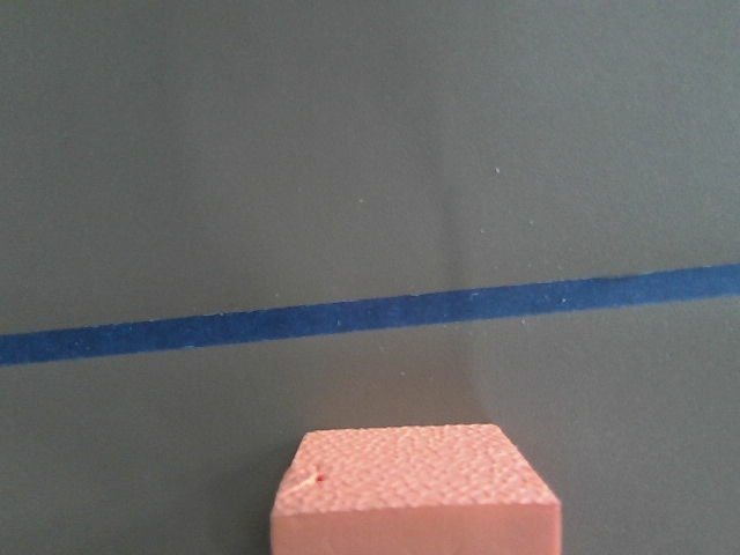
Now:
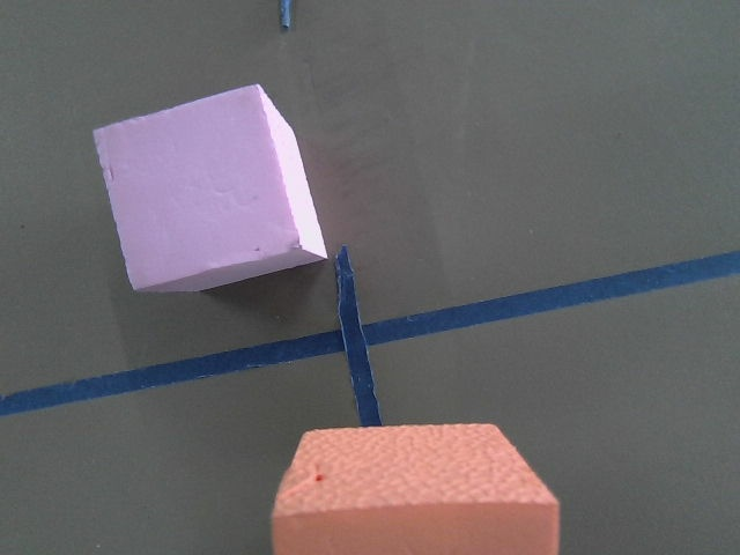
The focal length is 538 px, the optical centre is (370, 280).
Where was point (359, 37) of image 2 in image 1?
out of view
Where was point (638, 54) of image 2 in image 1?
[106, 32]
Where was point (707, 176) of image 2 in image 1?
[173, 210]
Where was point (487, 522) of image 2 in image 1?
moved
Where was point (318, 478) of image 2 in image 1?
moved
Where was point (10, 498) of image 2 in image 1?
out of view
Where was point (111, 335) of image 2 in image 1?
out of view
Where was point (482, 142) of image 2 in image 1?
out of view
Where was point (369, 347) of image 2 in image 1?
out of view
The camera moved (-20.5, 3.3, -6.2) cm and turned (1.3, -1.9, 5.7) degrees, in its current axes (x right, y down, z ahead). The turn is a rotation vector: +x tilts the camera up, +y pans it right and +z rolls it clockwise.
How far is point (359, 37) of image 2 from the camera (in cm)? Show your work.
In image 1: out of view, so can't triangulate
Depth: about 24.6 cm
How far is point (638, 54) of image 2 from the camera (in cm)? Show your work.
In image 1: (106, 32)
Lens distortion: small
Without the rotation = (106, 32) rotated by (-1.3, 1.9, -5.7) degrees = (108, 76)
Parallax in x = 108 - 638 = -530 px
Pixels from centre = 108 - 370 = -262 px
Depth = (focal length * move right - pixels from centre * move ahead) / parallax = (538 * (-20.5) - (-262) * (-6.2)) / (-530) = (-11029 - 1624.4) / (-530) = -12653.4 / (-530) = 23.9 cm
